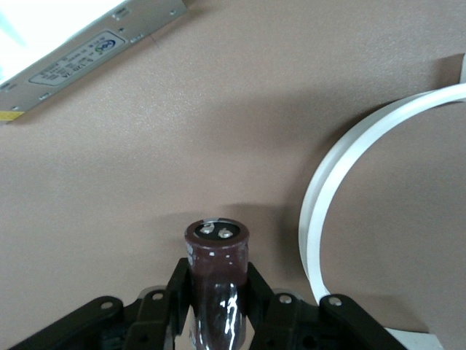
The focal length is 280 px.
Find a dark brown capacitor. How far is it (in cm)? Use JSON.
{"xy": [216, 266], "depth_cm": 12.6}
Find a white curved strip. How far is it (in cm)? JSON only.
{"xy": [315, 211], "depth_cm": 14.6}
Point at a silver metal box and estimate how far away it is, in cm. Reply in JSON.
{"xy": [88, 39], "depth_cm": 12.7}
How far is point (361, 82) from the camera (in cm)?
15.3
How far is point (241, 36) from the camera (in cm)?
15.1
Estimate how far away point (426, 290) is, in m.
0.178
